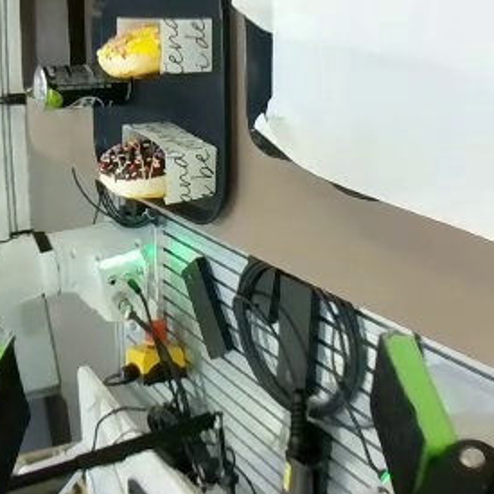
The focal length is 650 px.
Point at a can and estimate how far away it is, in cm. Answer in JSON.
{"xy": [60, 85], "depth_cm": 73.6}
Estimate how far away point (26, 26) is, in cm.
118.7
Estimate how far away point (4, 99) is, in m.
4.516
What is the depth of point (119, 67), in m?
0.634
